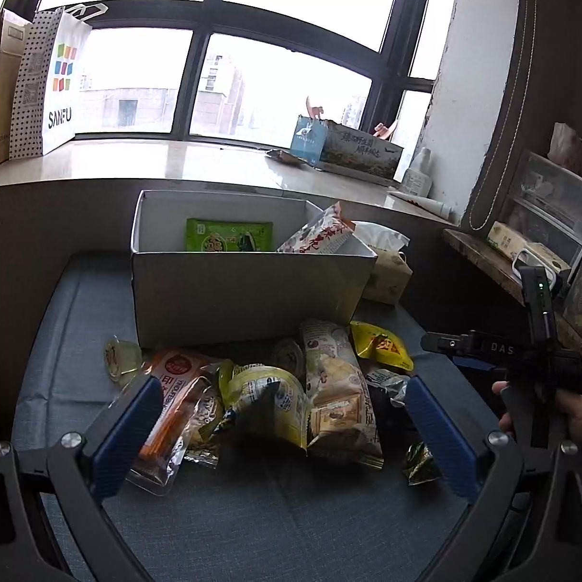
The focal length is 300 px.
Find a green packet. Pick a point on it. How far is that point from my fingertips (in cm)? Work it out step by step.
Where the fingertips would meet: at (286, 368), depth ≈ 13.1 cm
Green packet: at (228, 236), depth ≈ 46.7 cm
Ahead = object depth − fingertip depth = 46.7 − 13.1 = 33.6 cm
Right of the fingertips ≈ -9.6 cm
Down from the fingertips ≈ -12.4 cm
Total distance = √(ahead² + right² + down²) = √(33.6² + (-9.6)² + (-12.4)²) = 37.1 cm
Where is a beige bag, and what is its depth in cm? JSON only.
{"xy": [340, 386], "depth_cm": 26.4}
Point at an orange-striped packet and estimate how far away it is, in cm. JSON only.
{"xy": [170, 400], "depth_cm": 22.5}
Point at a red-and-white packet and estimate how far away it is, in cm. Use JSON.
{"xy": [321, 235], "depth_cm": 40.8}
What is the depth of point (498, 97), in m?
0.53
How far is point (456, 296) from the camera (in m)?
0.93
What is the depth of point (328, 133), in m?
0.76
